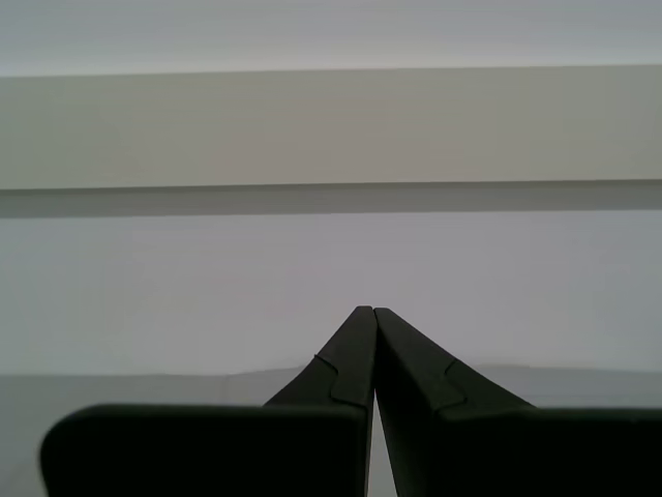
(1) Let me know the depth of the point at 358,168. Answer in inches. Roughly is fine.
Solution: about 16 inches
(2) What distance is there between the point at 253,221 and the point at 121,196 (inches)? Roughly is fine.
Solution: about 6 inches
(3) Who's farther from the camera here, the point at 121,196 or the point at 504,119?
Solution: the point at 121,196
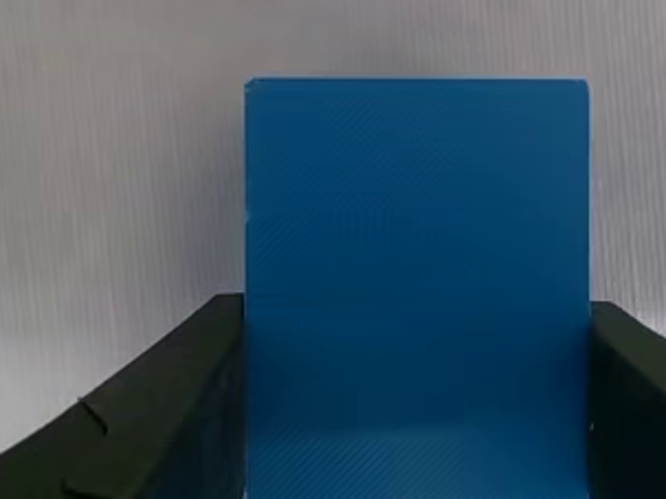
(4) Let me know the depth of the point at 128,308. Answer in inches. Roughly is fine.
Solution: about 5 inches
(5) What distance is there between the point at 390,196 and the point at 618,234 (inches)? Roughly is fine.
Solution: about 2 inches
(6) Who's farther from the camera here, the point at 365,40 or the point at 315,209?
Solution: the point at 365,40
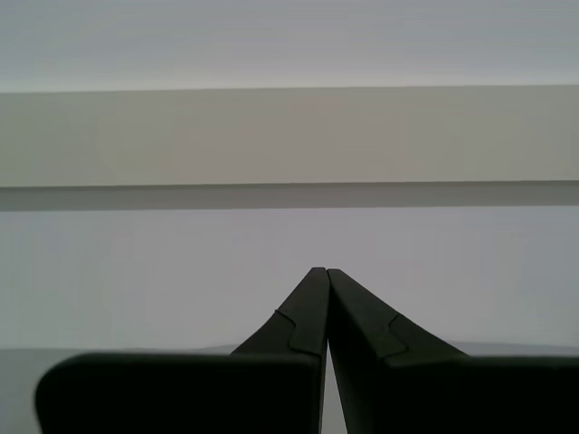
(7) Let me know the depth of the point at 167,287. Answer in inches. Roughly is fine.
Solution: about 20 inches
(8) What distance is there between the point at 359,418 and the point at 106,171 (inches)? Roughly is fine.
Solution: about 17 inches
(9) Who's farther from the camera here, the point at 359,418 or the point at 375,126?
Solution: the point at 375,126
